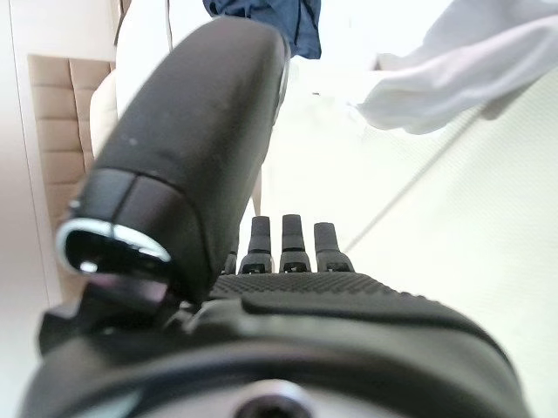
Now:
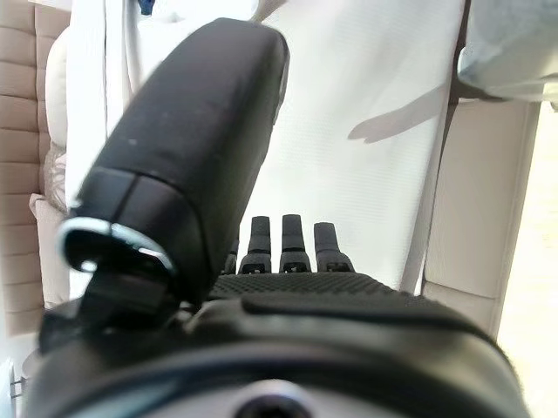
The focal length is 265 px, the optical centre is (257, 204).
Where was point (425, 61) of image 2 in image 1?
out of view
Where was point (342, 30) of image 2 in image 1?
out of view
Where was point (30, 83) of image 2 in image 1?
[72, 135]
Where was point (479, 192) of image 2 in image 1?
out of view
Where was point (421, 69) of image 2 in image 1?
out of view
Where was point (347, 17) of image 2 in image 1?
out of view
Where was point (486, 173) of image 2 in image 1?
out of view
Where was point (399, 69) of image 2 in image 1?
out of view
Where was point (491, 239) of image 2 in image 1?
out of view
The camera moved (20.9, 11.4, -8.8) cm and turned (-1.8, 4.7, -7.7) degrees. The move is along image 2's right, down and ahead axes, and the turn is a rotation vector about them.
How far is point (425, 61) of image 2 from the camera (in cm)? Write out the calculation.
Match in image 1: out of view, so can't triangulate
Depth by eye ≈ 28.3 cm
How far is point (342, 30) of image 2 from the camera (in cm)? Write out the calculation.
Match in image 1: out of view, so can't triangulate
Depth by eye ≈ 29.3 cm
